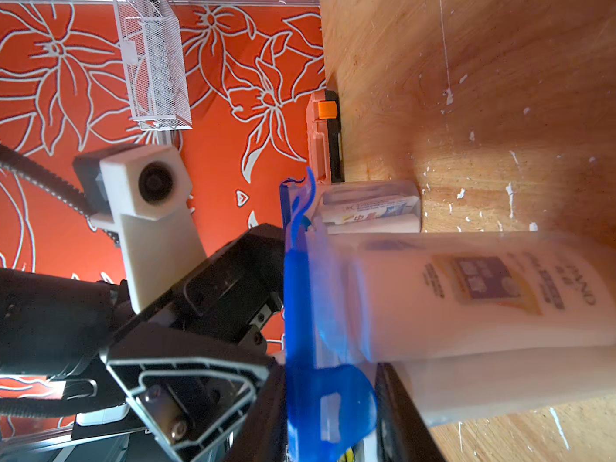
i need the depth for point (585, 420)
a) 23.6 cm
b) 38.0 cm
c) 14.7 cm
c
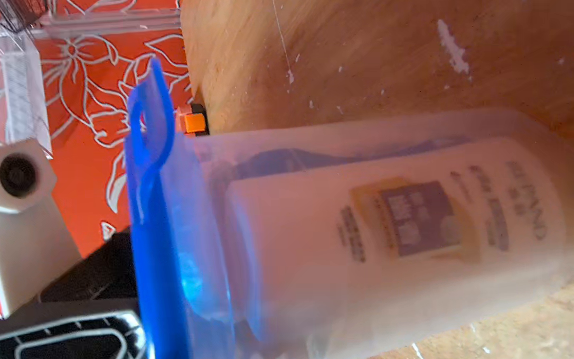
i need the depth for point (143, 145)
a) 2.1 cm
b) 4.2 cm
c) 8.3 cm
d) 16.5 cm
c
